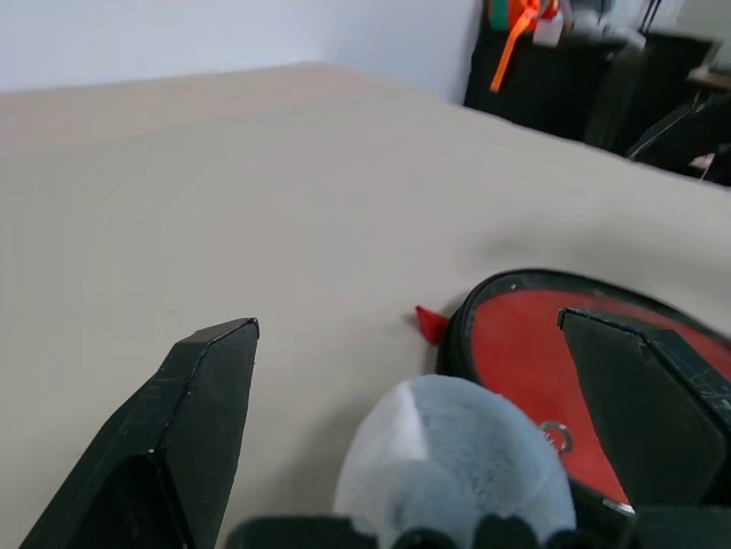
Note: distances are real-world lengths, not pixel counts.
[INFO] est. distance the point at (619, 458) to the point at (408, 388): 5.9 cm
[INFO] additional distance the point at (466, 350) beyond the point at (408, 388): 8.3 cm
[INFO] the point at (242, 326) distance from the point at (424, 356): 16.1 cm
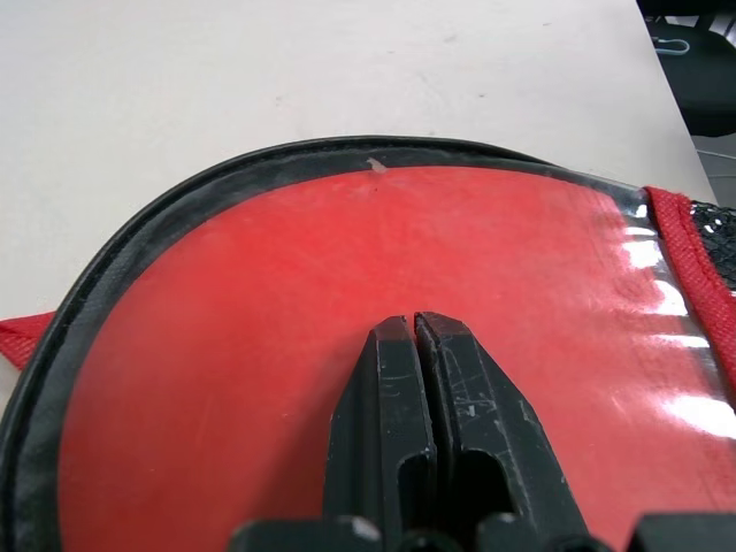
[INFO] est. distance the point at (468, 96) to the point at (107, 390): 20.0 cm
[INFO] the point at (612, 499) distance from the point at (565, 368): 2.9 cm
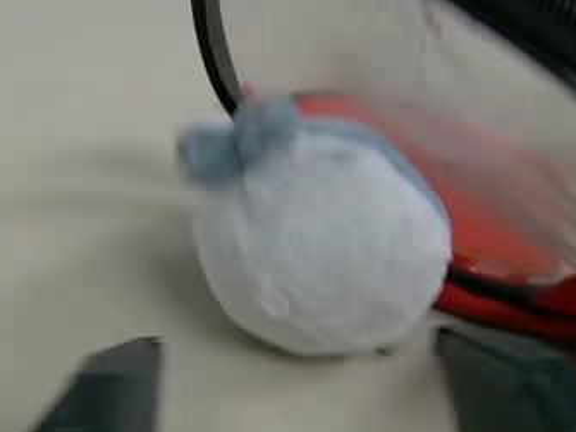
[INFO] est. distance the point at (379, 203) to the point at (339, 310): 3.1 cm
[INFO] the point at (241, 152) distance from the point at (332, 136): 2.5 cm
